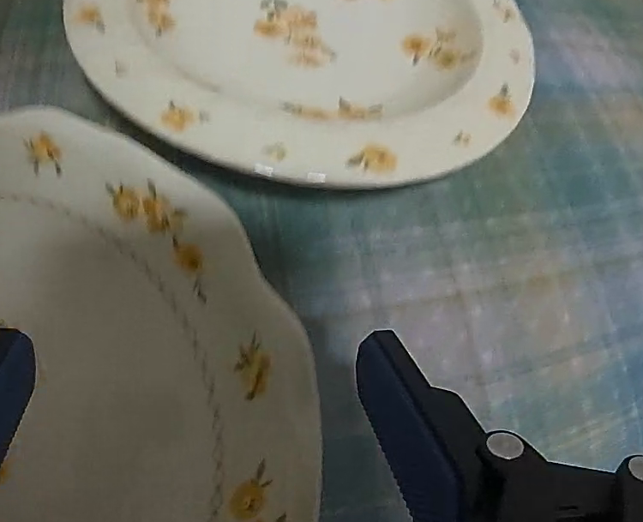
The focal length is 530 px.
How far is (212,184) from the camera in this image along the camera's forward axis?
0.191 m

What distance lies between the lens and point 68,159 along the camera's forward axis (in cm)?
15.0

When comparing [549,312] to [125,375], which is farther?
[549,312]

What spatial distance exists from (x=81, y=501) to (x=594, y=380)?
183mm

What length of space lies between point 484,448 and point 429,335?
0.338 feet

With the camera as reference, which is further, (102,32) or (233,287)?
(102,32)

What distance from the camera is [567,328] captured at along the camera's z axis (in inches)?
7.56

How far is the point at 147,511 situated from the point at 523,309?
14.6 centimetres

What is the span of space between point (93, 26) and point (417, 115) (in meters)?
0.125

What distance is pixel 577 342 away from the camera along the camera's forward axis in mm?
190

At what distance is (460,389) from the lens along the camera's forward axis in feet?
0.573

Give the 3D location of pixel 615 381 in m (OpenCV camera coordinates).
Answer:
(0.121, 0.050, 0.186)

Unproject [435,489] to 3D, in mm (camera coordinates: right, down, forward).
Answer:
(19, 36, 77)

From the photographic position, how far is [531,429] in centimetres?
17.2

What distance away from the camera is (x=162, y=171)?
148 millimetres

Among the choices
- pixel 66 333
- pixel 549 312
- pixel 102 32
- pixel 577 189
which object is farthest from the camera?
pixel 577 189

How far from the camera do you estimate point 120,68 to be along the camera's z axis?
6.49 inches

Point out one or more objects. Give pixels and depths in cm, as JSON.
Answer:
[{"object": "round floral plate", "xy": [302, 33], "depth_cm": 22.6}]
